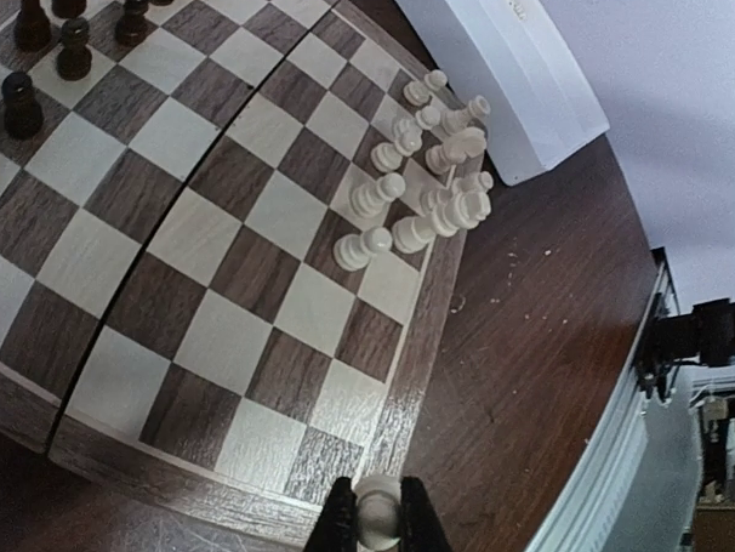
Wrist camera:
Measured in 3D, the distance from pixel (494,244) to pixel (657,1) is 57.5 cm.
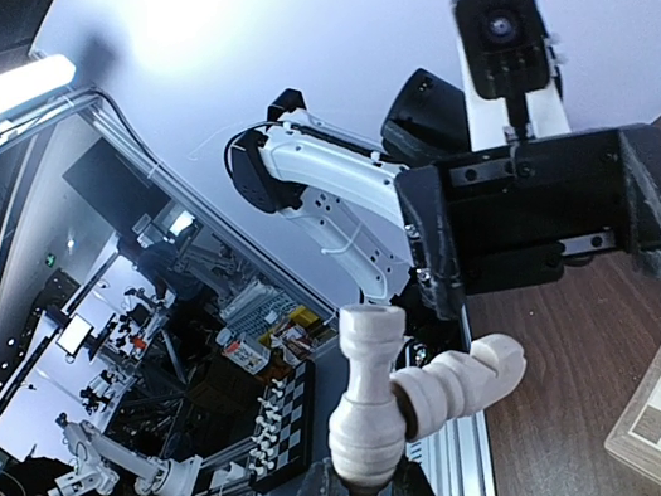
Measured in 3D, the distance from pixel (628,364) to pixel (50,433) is 350.6 cm.
